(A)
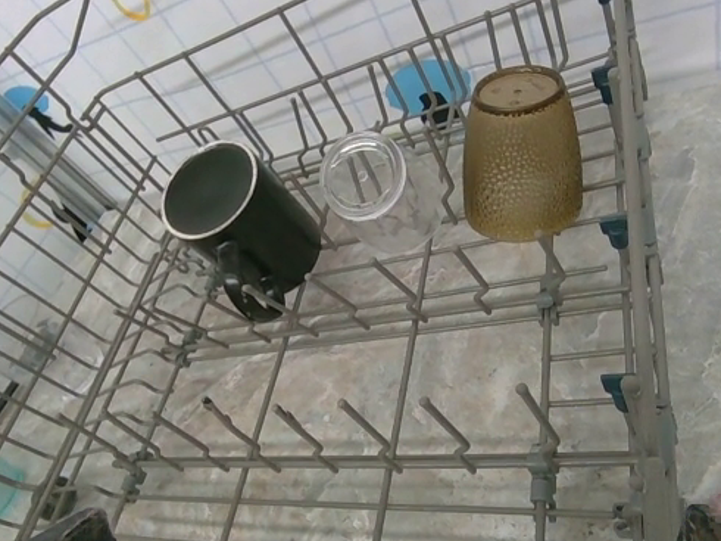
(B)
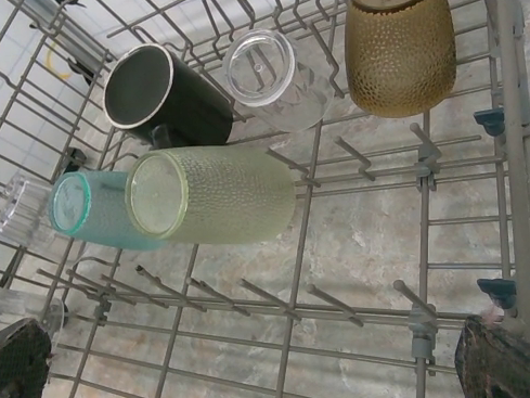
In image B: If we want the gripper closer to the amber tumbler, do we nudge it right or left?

right

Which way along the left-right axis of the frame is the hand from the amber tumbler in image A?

left

